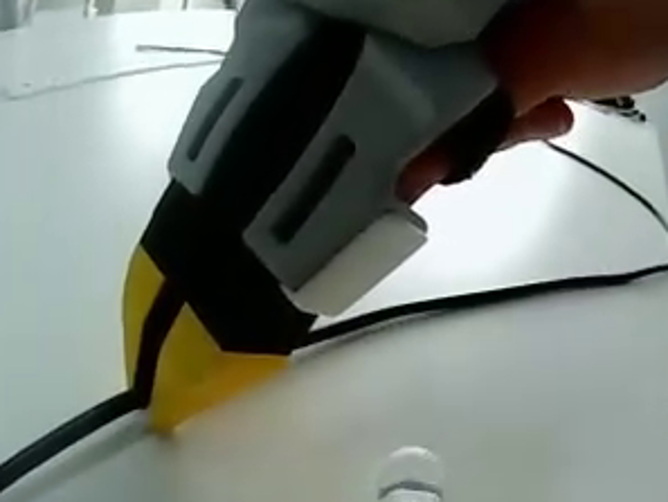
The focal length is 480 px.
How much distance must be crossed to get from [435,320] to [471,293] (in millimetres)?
29

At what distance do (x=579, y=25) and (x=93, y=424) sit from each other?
0.167m

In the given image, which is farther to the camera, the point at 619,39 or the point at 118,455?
the point at 118,455

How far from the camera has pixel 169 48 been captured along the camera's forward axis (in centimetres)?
63.6

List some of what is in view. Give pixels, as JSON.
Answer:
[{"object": "small white cable gland", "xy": [405, 496]}]

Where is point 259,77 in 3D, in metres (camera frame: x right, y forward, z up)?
(-0.020, 0.117, 0.045)

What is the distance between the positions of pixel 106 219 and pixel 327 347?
0.135m

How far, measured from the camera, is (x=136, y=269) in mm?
135

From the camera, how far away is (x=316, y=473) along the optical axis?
13.0cm

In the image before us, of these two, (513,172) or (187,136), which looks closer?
(187,136)

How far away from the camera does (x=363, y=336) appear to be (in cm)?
18.7

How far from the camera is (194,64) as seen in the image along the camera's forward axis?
553 mm

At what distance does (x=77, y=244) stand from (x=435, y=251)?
18.5 cm

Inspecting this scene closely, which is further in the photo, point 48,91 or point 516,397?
point 48,91

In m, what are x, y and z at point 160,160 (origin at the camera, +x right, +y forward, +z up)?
(-0.113, 0.292, 0.060)

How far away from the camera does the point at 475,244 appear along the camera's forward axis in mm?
276

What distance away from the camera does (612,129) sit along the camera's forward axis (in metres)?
0.958

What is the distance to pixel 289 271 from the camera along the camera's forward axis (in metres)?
0.105
